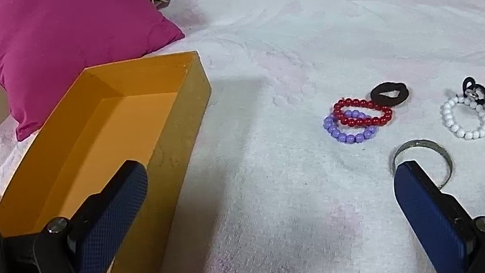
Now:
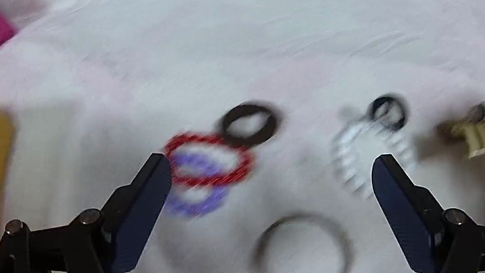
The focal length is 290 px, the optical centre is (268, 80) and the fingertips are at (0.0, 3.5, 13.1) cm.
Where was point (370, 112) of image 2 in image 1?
[464, 92]
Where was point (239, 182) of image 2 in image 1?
[382, 125]
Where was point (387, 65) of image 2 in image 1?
[475, 68]
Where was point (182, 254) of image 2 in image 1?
[347, 161]
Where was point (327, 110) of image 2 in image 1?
[437, 90]
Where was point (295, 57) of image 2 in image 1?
[415, 60]
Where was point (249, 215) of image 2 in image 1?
[389, 142]
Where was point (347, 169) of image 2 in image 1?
[450, 120]
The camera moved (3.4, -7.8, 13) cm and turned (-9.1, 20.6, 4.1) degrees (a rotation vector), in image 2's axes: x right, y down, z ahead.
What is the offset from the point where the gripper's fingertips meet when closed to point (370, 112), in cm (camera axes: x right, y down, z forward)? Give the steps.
Same point in image 1: (464, 92)
Lens distortion: large, but it mostly cancels out here
Corrected for the turn = (464, 92) rotated by (9.1, -20.6, -4.1) degrees = (337, 38)
Disparity in y = 38 - 112 = -74 px
Pixels from centre = 38 - 80 = -42 px
Depth = (focal length * move down - pixels from centre * move ahead) / disparity = (290 * (-7.8) - (-42) * 13) / (-74) = (-2262 - (-546)) / (-74) = -1716 / (-74) = 23.2 cm
Right of the camera: about 8.5 cm
Down from the camera: about 2.7 cm
Offset = (right, down, depth) - fingertips = (8.5, 2.7, 23.2) - (0.0, 3.5, 13.1) = (8.5, -0.8, 10.1) cm
Would the fingertips close on that exact spot? no
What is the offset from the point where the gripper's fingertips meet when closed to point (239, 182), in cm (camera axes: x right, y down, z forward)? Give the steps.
Same point in image 1: (382, 125)
Lens distortion: small
Corrected for the turn = (382, 125) rotated by (9.1, -20.6, -4.1) degrees = (273, 73)
Disparity in y = 73 - 182 = -109 px
Pixels from centre = 73 - 80 = -7 px
Depth = (focal length * move down - pixels from centre * move ahead) / disparity = (290 * (-7.8) - (-7) * 13) / (-109) = (-2262 - (-91)) / (-109) = -2171 / (-109) = 19.9 cm
Right of the camera: about -2.1 cm
Down from the camera: about 7.3 cm
Offset = (right, down, depth) - fingertips = (-2.1, 7.3, 19.9) - (0.0, 3.5, 13.1) = (-2.1, 3.8, 6.8) cm
Would the fingertips close on that exact spot? no
